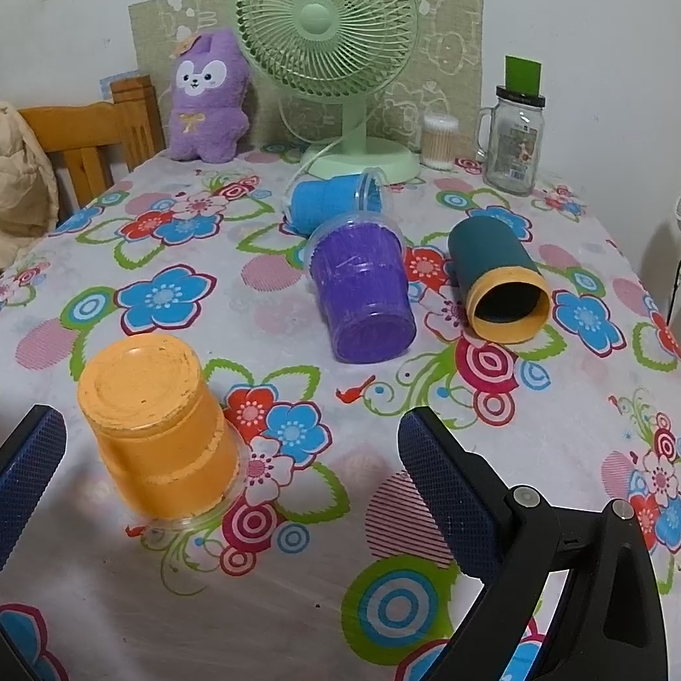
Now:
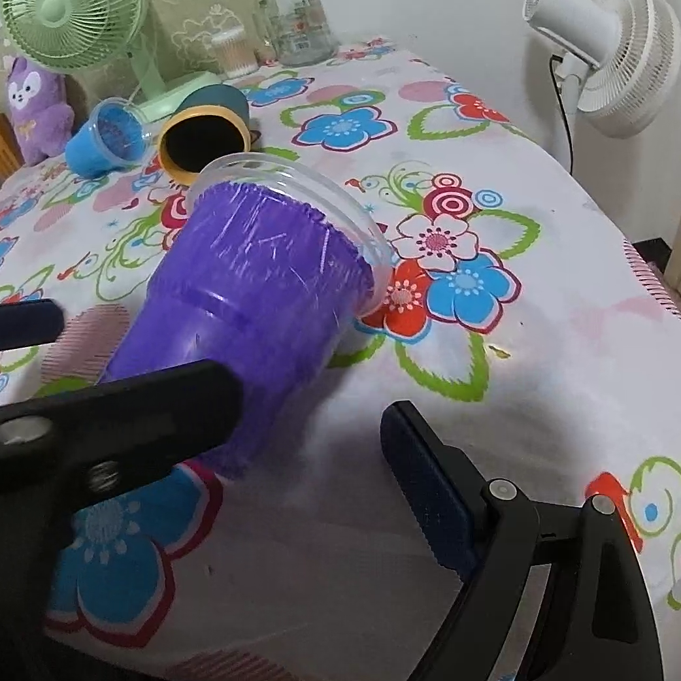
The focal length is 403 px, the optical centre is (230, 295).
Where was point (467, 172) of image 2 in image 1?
[671, 415]
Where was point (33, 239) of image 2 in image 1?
[252, 299]
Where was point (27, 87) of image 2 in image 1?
[207, 74]
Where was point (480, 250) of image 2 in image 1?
[677, 492]
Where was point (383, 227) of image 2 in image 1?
[635, 457]
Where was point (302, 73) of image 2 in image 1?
[513, 205]
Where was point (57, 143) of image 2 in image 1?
[220, 150]
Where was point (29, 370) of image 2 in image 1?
[344, 533]
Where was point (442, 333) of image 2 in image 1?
[659, 551]
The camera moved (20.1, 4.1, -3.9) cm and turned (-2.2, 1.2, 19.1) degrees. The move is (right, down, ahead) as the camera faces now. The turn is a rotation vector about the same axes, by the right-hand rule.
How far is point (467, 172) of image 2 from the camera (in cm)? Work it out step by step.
In image 1: (671, 415)
Lens distortion: too large to triangulate
Estimated depth ≈ 19.0 cm
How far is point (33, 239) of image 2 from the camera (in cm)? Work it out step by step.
In image 1: (252, 299)
Lens distortion: too large to triangulate
Estimated depth ≈ 36.0 cm
